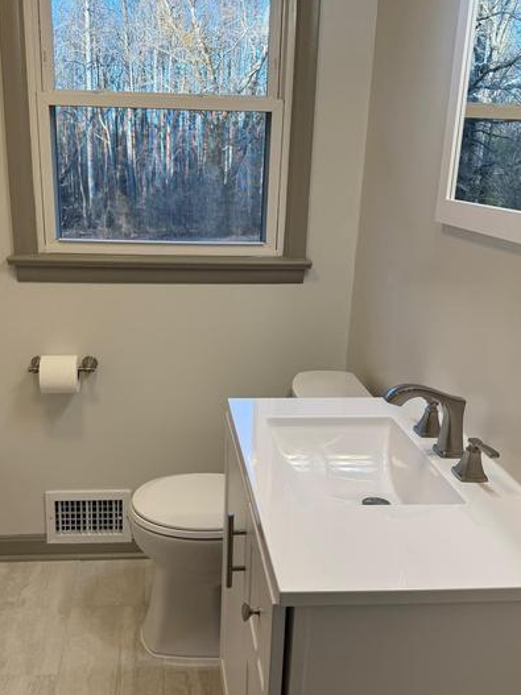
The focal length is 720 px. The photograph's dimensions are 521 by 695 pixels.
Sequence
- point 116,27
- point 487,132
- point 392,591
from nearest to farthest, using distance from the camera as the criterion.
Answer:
1. point 392,591
2. point 487,132
3. point 116,27

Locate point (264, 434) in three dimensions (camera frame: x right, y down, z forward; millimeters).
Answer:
(8, 191, 1580)

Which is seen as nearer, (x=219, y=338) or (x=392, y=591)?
(x=392, y=591)

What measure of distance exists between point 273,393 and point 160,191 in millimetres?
818

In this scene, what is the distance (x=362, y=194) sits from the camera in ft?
8.12

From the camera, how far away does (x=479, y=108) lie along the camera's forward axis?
5.16 feet

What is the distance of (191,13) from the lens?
2.33m

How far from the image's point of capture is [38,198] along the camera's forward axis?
2.36 m

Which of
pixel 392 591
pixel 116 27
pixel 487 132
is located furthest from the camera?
pixel 116 27

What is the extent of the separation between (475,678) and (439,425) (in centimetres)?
60

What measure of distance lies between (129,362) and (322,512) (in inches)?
56.3

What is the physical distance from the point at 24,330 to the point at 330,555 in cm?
167

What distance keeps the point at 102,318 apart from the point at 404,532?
1558 millimetres

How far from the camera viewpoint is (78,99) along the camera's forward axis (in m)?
2.32

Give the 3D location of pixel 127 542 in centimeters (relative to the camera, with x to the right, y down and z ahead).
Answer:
(-50, 74, 269)

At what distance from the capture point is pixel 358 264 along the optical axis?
8.23 feet

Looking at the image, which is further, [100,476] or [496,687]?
[100,476]

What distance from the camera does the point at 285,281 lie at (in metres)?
2.53

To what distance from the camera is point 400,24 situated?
211 cm

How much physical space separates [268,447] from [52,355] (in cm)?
121

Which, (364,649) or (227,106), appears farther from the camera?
(227,106)

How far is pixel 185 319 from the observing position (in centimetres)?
252

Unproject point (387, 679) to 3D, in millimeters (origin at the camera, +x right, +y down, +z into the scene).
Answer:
(185, 487, 1049)
